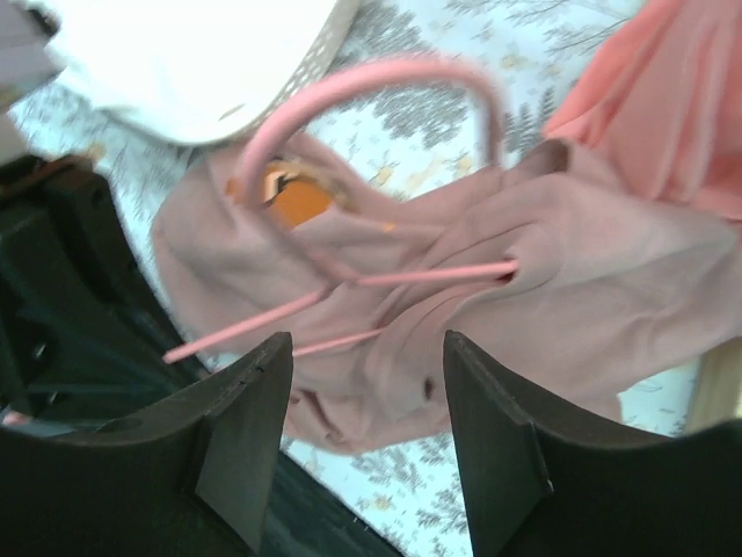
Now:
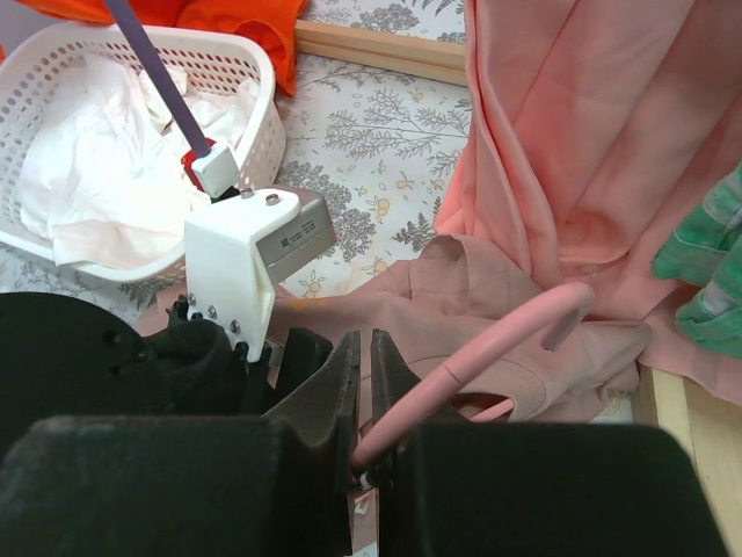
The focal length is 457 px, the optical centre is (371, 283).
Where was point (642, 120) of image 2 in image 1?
out of view
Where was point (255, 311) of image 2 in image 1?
moved
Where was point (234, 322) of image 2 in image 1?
moved
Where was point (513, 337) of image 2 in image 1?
moved
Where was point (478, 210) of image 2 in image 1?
[615, 132]
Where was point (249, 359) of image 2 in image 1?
moved
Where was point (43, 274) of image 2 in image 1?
[63, 95]
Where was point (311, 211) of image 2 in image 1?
moved
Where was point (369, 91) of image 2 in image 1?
out of view
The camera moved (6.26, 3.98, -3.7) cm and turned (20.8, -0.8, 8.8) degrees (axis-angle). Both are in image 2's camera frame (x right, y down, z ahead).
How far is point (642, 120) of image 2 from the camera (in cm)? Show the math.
Same point in image 1: out of view, so can't triangulate
Estimated depth ≈ 23.4 cm
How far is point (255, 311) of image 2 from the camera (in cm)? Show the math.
Same point in image 1: it moved, so can't triangulate
Estimated depth ≈ 18.4 cm
